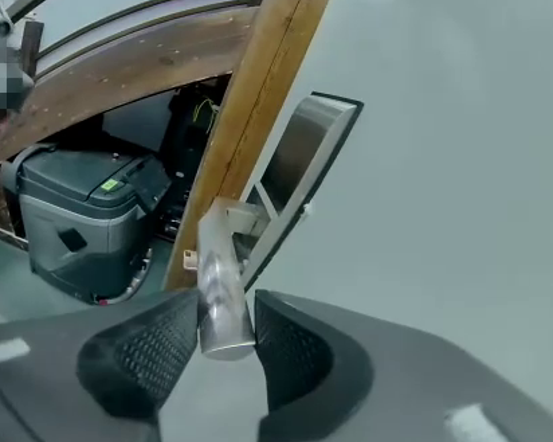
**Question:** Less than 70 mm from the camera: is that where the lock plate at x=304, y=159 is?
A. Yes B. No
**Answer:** B.

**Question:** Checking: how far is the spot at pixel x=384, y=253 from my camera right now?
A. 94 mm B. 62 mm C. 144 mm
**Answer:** A.

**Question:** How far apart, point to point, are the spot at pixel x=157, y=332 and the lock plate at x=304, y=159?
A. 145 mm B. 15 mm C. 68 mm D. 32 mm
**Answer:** A.

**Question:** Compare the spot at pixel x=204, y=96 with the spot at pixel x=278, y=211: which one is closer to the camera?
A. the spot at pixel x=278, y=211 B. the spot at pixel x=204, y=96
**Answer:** A.

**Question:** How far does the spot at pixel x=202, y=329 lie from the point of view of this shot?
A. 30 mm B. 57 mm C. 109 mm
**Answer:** C.

